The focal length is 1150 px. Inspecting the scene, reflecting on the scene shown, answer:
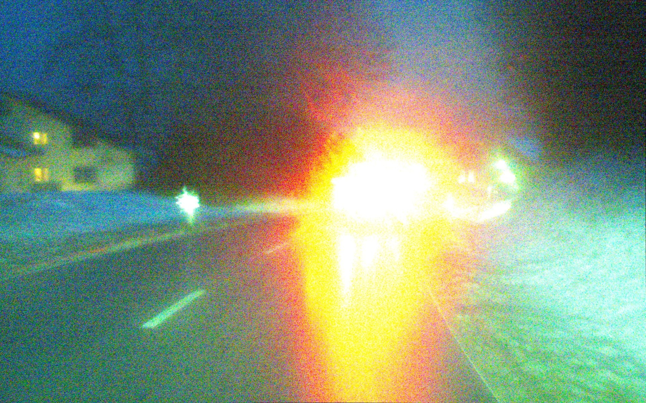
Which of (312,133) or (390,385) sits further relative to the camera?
(312,133)

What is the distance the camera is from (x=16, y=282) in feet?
52.8

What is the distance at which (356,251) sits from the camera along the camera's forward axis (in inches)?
1328

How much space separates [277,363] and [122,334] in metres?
2.48

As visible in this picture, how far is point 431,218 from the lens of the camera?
33570 millimetres

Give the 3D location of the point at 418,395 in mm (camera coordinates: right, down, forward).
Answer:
(706, 1429, 8378)

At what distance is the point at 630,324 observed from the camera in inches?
469

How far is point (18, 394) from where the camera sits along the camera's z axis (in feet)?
26.7

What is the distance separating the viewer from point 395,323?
41.2 ft

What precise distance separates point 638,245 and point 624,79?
19.8 meters

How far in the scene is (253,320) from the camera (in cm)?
1223

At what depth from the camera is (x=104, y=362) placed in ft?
30.9

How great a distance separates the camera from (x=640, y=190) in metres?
19.2

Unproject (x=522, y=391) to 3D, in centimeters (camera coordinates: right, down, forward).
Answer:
(147, 140, 839)

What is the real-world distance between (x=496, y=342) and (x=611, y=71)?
26529mm

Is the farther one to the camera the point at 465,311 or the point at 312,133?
the point at 312,133

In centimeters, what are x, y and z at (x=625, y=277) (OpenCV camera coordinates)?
(391, 102, 1477)

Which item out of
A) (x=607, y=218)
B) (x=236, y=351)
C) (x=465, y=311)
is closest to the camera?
(x=236, y=351)

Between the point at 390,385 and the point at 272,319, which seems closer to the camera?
the point at 390,385

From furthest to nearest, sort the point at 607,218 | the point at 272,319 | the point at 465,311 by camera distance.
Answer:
the point at 607,218 → the point at 465,311 → the point at 272,319

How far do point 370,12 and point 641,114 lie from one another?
3605cm

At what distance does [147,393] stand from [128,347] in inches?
96.3

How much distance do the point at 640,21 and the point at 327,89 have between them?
33.5 m
